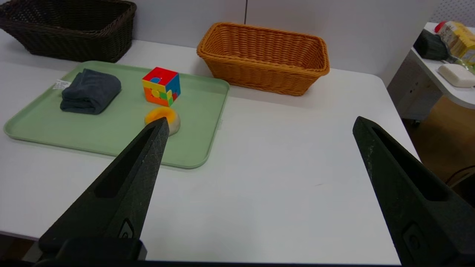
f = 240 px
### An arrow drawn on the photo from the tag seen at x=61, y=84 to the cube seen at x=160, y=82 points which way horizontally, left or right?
right

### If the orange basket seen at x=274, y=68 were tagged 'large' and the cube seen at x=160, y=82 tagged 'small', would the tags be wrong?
no

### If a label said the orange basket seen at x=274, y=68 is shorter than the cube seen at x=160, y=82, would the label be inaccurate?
yes

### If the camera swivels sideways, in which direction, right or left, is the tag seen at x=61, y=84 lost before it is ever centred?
right

